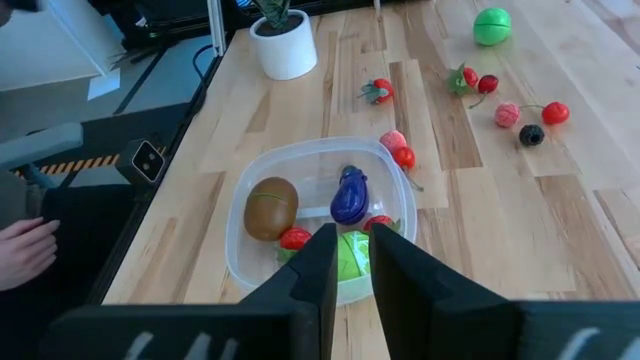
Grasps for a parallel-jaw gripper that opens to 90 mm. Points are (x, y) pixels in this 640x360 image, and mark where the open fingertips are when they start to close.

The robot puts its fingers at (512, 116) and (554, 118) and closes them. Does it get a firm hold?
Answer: No

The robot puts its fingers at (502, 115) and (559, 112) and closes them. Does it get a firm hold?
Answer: No

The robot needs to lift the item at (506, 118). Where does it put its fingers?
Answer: [[485, 116], [527, 122]]

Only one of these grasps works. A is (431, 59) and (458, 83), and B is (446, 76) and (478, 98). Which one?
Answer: B

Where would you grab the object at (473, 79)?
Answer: [[446, 74], [478, 101]]

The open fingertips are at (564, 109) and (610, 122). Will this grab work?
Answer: No

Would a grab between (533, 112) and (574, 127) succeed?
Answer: Yes

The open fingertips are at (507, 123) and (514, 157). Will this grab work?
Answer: No

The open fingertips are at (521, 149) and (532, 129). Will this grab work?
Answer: Yes

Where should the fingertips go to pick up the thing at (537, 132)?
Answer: [[507, 135], [553, 145]]

